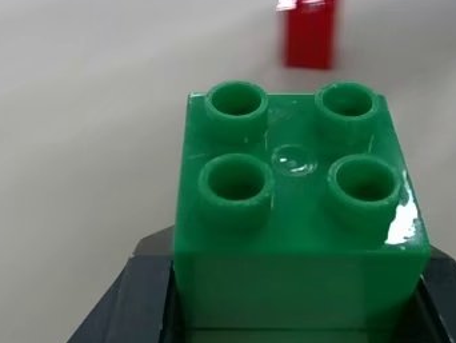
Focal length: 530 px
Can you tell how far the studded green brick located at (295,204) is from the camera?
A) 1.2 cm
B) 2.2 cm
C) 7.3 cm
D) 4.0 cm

C)

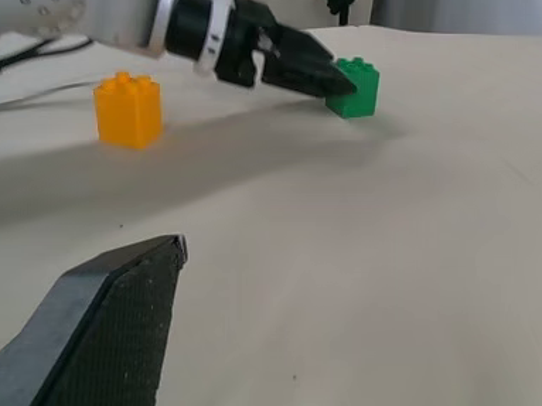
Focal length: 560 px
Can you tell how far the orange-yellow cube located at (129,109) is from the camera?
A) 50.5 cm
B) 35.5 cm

B)

